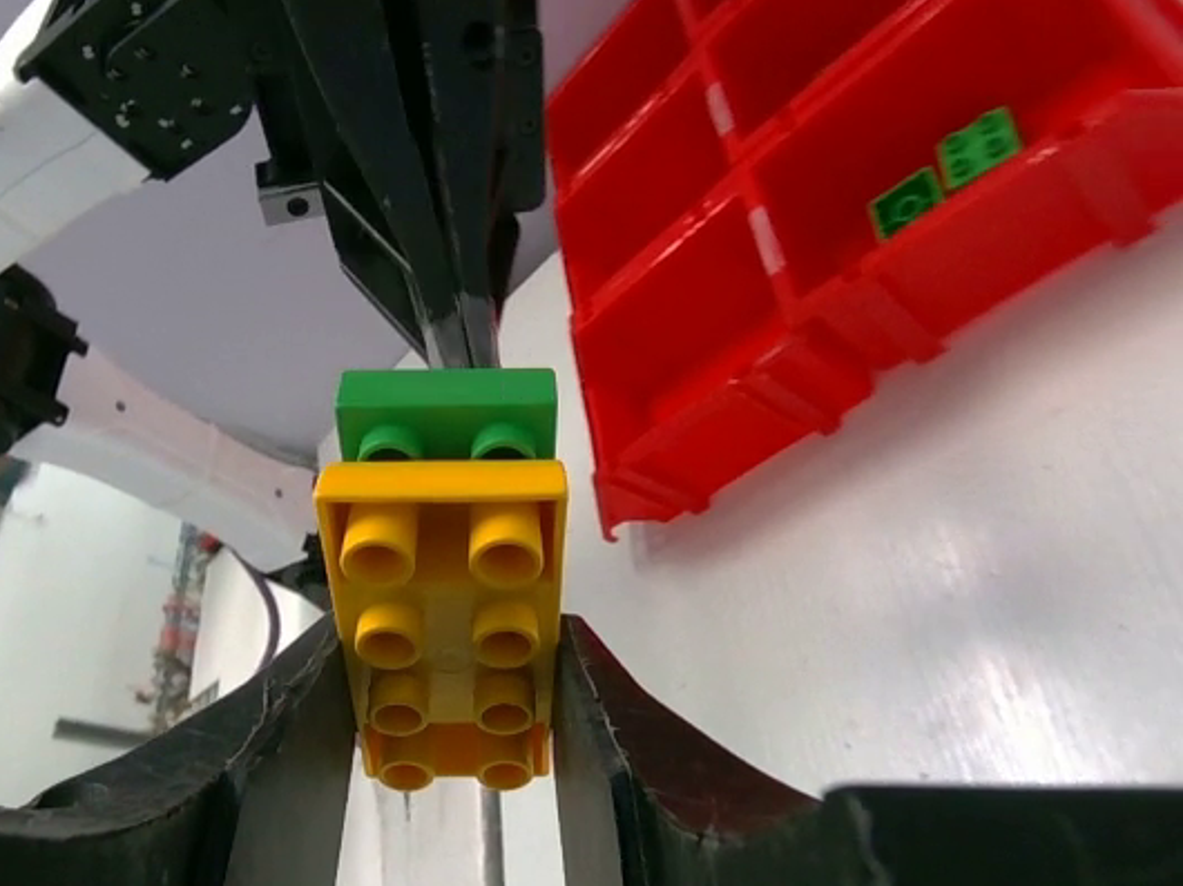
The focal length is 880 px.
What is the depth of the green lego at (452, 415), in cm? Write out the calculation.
Real size ≈ 2.9 cm
Edge pixels: (335, 415), (554, 415)
Size in the image = 554 − 335 = 219 px
Distance = focal length × real size / size in the image = 880 × 2.9 / 219 = 11.7 cm
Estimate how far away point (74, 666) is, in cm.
234.4
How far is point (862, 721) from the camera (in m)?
0.40
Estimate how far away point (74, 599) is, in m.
2.45
